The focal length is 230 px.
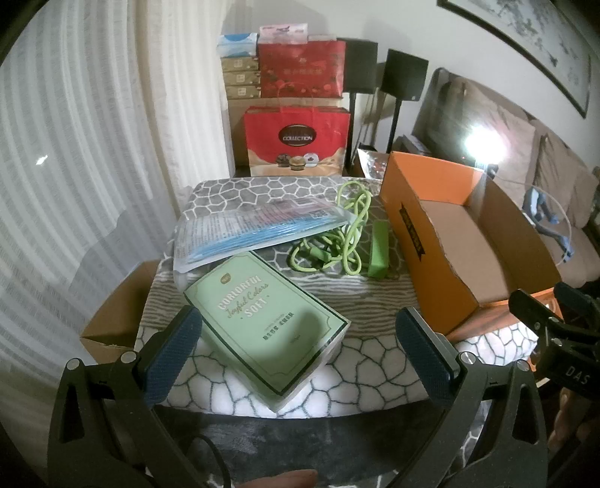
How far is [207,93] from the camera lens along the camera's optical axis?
0.445m

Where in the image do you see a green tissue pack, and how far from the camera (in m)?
[269, 323], 0.167 m

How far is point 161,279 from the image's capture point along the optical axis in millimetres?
285

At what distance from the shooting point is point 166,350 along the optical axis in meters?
0.071

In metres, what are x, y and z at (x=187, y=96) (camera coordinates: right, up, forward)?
(-0.245, 0.324, 0.398)

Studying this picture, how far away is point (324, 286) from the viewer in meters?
0.284

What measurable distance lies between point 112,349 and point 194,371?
160mm

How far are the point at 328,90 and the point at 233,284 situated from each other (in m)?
0.724

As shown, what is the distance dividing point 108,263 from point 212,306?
0.413m

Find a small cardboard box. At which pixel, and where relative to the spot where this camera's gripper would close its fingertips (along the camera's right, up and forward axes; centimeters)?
(116, 315), offset (-38.8, -12.2, 23.4)

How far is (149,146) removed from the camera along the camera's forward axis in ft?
1.186

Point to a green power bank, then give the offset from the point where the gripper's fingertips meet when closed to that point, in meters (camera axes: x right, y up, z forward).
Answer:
(379,250), offset (0.106, 0.025, 0.158)

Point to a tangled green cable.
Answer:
(338,240)

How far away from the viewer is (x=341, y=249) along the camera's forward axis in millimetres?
311

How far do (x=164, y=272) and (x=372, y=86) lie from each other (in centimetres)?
89.4

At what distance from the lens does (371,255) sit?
284 millimetres

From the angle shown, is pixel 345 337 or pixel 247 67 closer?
pixel 345 337

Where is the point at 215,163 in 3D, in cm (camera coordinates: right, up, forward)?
(-22.4, 21.5, 57.6)

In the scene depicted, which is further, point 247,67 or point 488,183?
point 247,67

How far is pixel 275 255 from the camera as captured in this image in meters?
0.318

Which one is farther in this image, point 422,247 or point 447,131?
point 447,131

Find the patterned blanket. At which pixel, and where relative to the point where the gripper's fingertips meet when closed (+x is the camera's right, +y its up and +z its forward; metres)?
(360, 372), offset (0.065, -0.098, 0.075)
